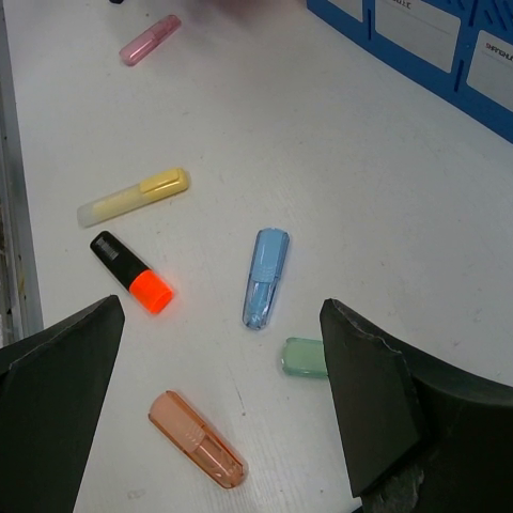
Want to know: the blue file organizer located at (500, 58) or the blue highlighter located at (273, 241), nearer the gripper tips? the blue highlighter
